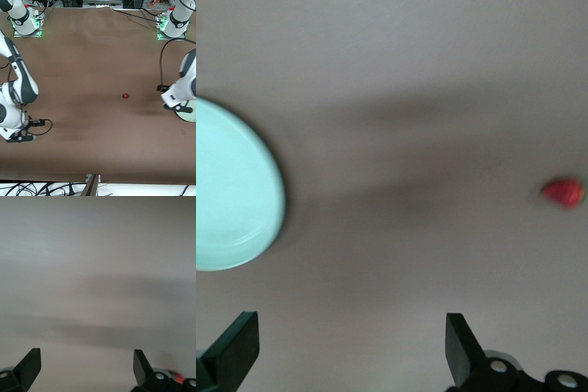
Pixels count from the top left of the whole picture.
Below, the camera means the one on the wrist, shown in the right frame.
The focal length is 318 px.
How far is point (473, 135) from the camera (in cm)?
30.9
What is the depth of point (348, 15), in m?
0.273
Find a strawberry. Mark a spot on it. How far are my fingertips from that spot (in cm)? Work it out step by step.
Where the fingertips would meet: pixel (353, 319), depth ≈ 16.4 cm
Strawberry: pixel (562, 193), depth ≈ 31.1 cm
Ahead = object depth − fingertip depth = 31.1 − 16.4 = 14.7 cm
Right of the fingertips ≈ 19.8 cm
Down from the fingertips ≈ -6.9 cm
Distance = √(ahead² + right² + down²) = √(14.7² + 19.8² + (-6.9)²) = 25.6 cm
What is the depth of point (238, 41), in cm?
28.7
